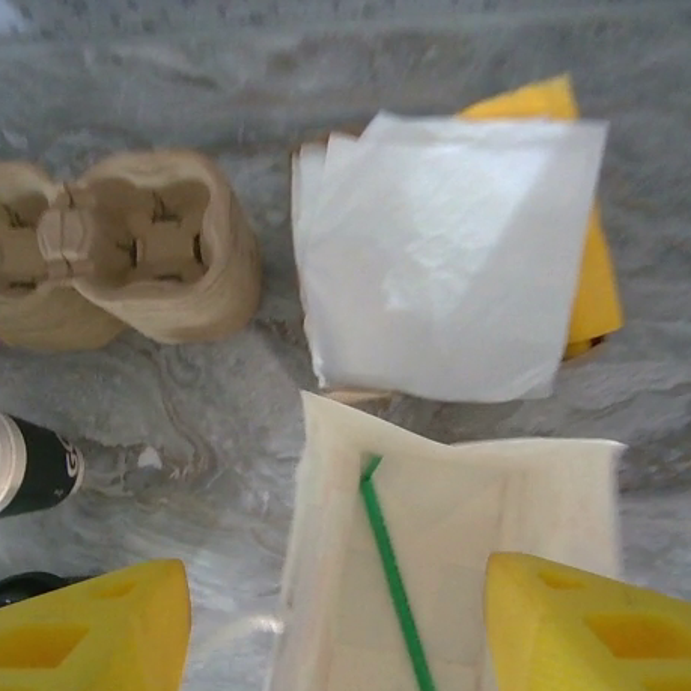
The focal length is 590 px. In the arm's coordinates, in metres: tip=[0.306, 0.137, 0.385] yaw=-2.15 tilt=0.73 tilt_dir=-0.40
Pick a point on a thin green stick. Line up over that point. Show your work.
Thin green stick: pixel (398, 593)
Going straight down, the gripper lands at: (414, 538)
Offset right in the picture ≈ -0.013 m
Offset up in the picture ≈ -0.039 m
Picture right, in the arm's axes = (cos(yaw), sin(yaw)) = (cos(-2.15), sin(-2.15)) = (-0.547, -0.837)
Picture up, in the arm's axes = (-sin(yaw), cos(yaw)) = (0.837, -0.547)
Move = offset right * picture right + offset up * picture up = -0.013 * (-0.547, -0.837) + (-0.039) * (0.837, -0.547) = (-0.026, 0.032) m
Goal = tip + move = (0.306, 0.137) + (-0.026, 0.032) = (0.280, 0.169) m
Distance to move = sqrt((-0.026)^2 + 0.032^2) = 0.041 m
Lined up before the move (within 0.02 m)? 0.041 >= 0.02, so no
